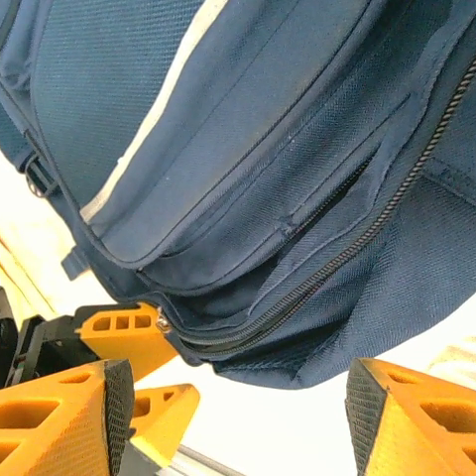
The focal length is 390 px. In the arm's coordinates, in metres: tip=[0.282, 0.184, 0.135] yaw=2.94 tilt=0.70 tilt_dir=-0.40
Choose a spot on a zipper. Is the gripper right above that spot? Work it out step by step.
Zipper: pixel (249, 336)
Going straight down, the gripper lands at: (373, 276)
Gap right in the image: about -0.052 m
Gap up in the image: about -0.041 m
Image right, in the arm's axes = (cos(yaw), sin(yaw)) = (cos(2.94), sin(2.94)) = (-0.980, 0.200)
Image up, in the arm's axes = (-sin(yaw), cos(yaw)) = (-0.200, -0.980)
Move = gap right * image right + gap up * image up = -0.052 * (-0.980, 0.200) + (-0.041) * (-0.200, -0.980) = (0.059, 0.030) m
New position = tip + move = (0.282, 0.184) + (0.059, 0.030) = (0.341, 0.214) m
Length of the move = sqrt(0.059^2 + 0.030^2) = 0.066 m
Lined up (within 0.02 m)? 0.066 >= 0.02, so no
